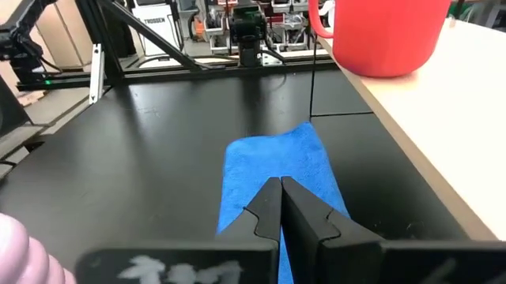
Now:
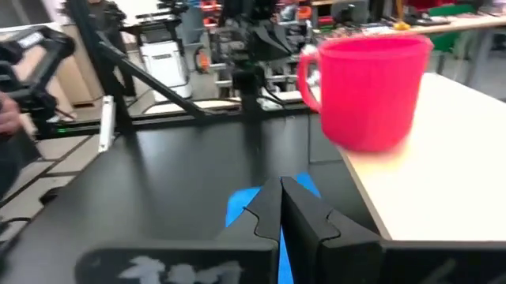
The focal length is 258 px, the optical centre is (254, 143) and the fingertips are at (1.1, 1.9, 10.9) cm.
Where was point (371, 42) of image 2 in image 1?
out of view
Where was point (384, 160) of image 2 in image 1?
[402, 84]
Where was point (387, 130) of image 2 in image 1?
[407, 54]
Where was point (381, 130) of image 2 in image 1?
[400, 54]
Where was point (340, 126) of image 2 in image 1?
[355, 49]
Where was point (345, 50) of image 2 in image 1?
out of view
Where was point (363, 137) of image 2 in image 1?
[379, 61]
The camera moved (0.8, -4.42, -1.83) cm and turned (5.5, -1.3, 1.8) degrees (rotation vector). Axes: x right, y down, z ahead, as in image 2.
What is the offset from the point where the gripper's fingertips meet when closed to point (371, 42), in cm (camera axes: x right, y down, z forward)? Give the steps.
Same point in image 1: out of view, so can't triangulate
Depth by eye ~ 23.1 cm
Right of the camera ~ 10.6 cm
Down from the camera ~ -9.2 cm
From the fingertips = (right, down, depth) - fingertips = (10.6, -9.2, 23.1) - (1.1, 1.9, 10.9) = (9.5, -11.1, 12.2) cm
Between the fingers? no
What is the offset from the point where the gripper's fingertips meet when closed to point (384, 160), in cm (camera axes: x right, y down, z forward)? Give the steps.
Same point in image 1: (402, 84)
Lens distortion: small
Without the rotation = (402, 84) rotated by (-5.5, 1.3, -1.8) degrees = (406, 104)
Shift in y = 104 - 160 = -56 px
Pixels from centre = 104 - 143 = -39 px
Depth = (focal length * move down - pixels from centre * move ahead) / shift = (258 * (-4.42) - (-39) * (-1.83)) / (-56) = (-1140.36 - 71.37) / (-56) = -1211.73 / (-56) = 21.6 cm
Right of the camera = (x - centre x) * depth / focal length = (384 - 254) * 21.6 / 258 = 10.9 cm
Down from the camera = (y - centre y) * depth / focal length = (160 - 143) * 21.6 / 258 = 1.4 cm
From the fingertips = (right, down, depth) - fingertips = (10.9, 1.4, 21.6) - (1.1, 1.9, 10.9) = (9.8, -0.5, 10.7) cm
Between the fingers? no
